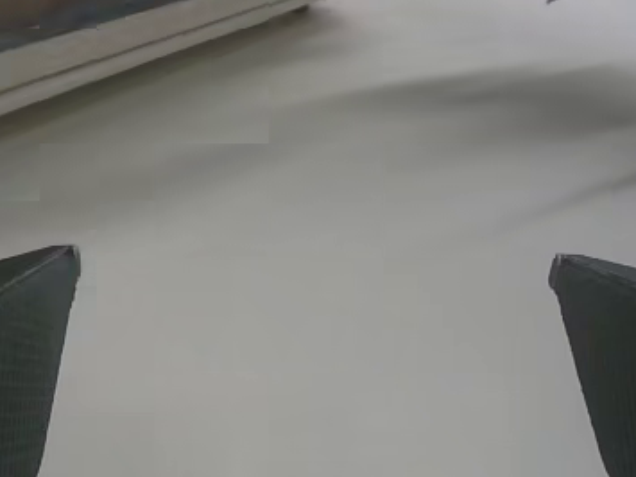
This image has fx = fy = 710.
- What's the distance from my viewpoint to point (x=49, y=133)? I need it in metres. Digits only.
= 0.308
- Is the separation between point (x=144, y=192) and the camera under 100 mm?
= nope
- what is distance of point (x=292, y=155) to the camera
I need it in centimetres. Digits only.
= 32.2
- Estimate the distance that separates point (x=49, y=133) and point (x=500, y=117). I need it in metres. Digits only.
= 0.225
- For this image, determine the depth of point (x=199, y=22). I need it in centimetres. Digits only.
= 34.4
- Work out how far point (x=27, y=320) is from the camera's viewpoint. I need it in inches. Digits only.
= 3.1
